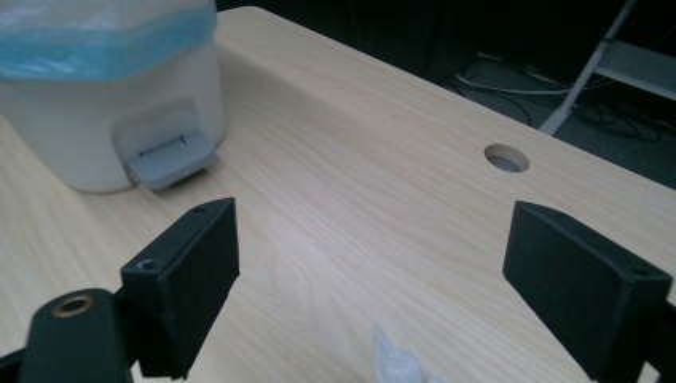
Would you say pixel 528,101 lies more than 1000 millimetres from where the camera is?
Yes.

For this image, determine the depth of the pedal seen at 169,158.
293 millimetres.

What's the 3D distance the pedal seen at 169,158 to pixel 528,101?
2009 millimetres.

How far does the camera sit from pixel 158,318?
64 millimetres.

